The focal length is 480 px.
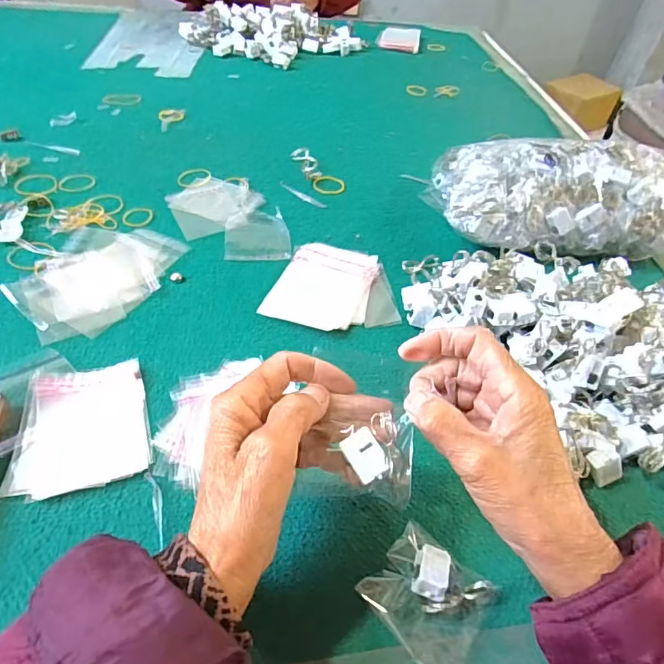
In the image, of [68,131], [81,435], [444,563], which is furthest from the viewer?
[68,131]

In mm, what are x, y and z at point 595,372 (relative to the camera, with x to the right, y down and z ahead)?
(202, 31, 370)

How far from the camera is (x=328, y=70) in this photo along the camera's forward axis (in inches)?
32.25

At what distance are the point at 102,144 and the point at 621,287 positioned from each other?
605 millimetres

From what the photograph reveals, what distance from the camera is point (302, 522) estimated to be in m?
0.31

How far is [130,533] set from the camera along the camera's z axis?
0.997 ft

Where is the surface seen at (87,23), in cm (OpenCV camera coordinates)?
(-45.5, -57.5, 90.4)

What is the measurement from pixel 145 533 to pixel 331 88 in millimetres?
706

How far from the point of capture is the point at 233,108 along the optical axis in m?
0.71

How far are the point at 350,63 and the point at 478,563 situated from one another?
81.9 cm

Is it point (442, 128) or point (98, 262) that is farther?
point (442, 128)

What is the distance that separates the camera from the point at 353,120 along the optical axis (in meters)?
0.71

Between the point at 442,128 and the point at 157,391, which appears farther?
the point at 442,128

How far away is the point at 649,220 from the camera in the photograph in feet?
1.58

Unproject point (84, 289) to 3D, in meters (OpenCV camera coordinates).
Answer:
(-0.223, -0.039, 0.437)

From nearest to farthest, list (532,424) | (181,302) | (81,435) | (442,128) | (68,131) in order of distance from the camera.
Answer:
(532,424) < (81,435) < (181,302) < (68,131) < (442,128)

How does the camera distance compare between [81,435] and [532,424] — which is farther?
[81,435]

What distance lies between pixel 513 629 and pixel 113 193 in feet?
1.80

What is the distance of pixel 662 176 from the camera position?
0.48m

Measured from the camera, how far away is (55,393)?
35.8 cm

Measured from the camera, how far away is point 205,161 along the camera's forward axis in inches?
23.76

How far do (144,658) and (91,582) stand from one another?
1.65 inches

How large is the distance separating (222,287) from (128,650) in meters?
0.31
